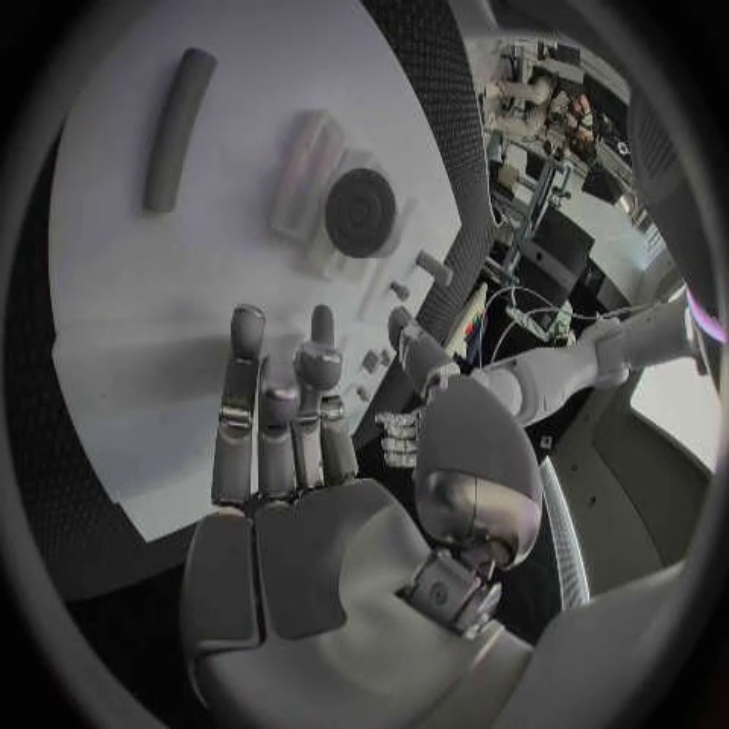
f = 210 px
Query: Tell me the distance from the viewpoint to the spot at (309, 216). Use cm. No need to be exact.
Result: Approximately 10 cm
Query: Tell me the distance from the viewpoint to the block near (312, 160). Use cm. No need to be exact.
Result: Approximately 8 cm
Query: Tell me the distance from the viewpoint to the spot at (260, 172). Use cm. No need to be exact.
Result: Approximately 7 cm
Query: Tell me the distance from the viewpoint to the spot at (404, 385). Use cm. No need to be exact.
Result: Approximately 53 cm
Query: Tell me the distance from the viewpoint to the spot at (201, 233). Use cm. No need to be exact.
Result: Approximately 7 cm
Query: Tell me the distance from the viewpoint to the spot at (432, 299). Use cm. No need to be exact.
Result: Approximately 34 cm
